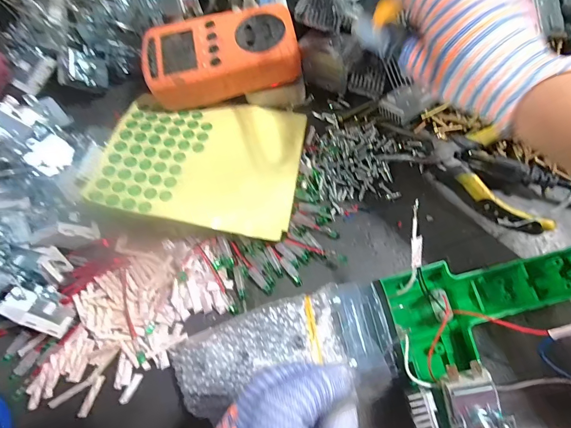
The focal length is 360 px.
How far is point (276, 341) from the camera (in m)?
0.25
